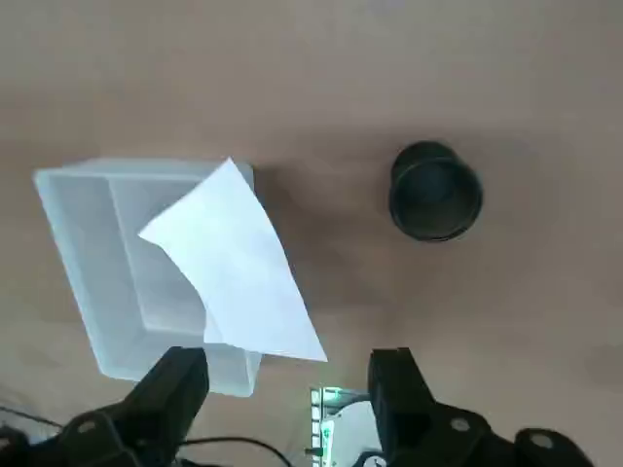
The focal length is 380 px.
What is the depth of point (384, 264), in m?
0.52
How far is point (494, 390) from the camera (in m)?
0.58
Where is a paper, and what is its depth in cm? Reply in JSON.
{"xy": [217, 233], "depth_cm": 42.1}
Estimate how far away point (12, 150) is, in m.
0.54
